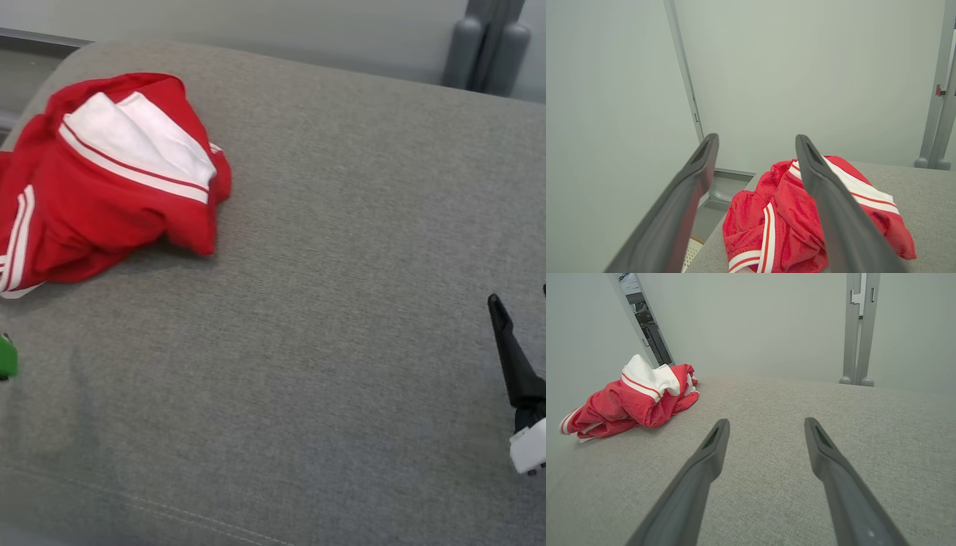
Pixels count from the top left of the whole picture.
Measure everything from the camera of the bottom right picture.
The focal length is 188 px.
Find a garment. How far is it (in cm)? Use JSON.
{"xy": [631, 398], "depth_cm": 29.5}
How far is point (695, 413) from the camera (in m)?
0.35
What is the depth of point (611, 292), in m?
0.69
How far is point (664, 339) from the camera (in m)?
1.04
